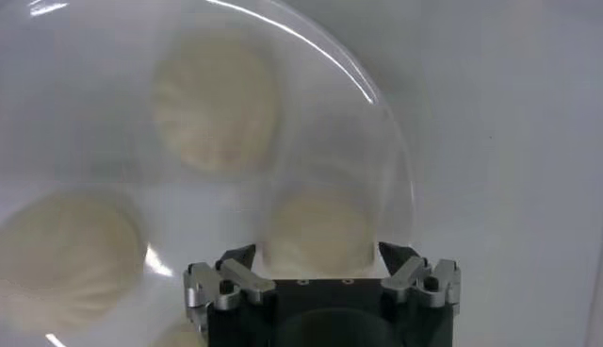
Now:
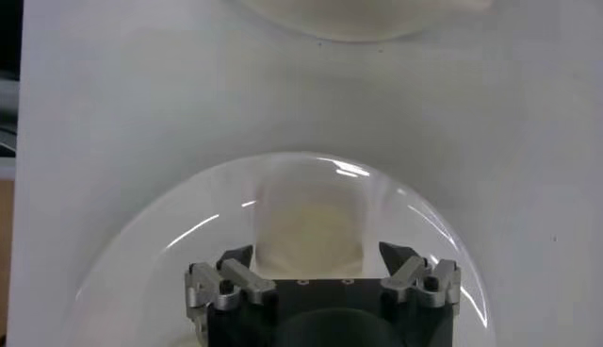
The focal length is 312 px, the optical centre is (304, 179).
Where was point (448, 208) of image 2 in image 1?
[383, 86]
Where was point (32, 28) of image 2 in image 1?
out of view
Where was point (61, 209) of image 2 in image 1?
out of view
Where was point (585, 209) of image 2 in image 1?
[525, 109]
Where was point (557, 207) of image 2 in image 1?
[497, 103]
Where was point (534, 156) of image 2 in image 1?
[481, 42]
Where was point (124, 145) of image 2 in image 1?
out of view
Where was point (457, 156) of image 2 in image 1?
[399, 28]
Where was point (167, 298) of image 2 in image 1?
[35, 144]
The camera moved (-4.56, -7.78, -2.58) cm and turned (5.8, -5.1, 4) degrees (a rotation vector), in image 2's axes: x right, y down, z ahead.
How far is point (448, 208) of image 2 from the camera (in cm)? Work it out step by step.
In image 1: (383, 86)
Lens distortion: small
With the camera's turn undone = (383, 86) rotated by (-5.8, 5.1, -4) degrees = (405, 111)
Parallax in y = 111 - 208 = -97 px
Pixels from centre = 111 - 179 = -68 px
Depth = (focal length * move down - pixels from centre * move ahead) / parallax = (312 * (-7.78) - (-68) * (-2.58)) / (-97) = (-2427.36 - 175.44) / (-97) = -2602.8 / (-97) = 26.8 cm
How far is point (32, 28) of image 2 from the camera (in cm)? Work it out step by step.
In image 1: out of view, so can't triangulate
Depth: about 22.6 cm
